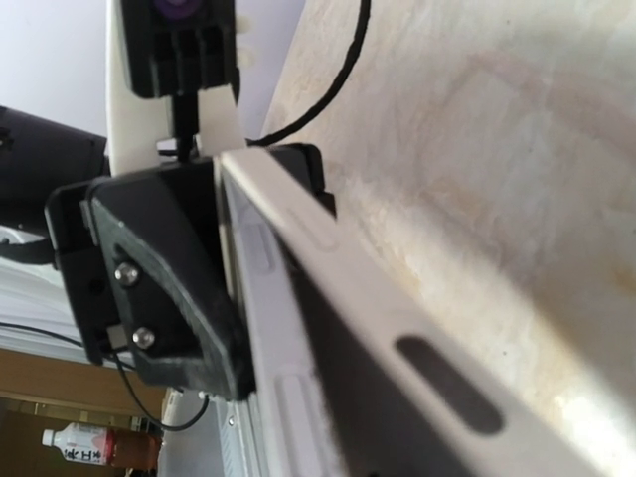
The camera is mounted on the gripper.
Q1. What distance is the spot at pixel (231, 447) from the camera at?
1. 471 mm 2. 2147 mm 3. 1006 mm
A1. 1

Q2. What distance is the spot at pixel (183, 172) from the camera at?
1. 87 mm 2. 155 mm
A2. 2

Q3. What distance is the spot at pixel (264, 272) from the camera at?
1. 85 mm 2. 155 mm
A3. 1

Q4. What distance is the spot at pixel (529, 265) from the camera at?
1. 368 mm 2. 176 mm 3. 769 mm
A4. 2

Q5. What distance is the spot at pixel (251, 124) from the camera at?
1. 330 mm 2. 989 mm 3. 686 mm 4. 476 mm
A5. 3

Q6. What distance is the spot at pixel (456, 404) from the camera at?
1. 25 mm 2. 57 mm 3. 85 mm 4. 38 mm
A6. 2

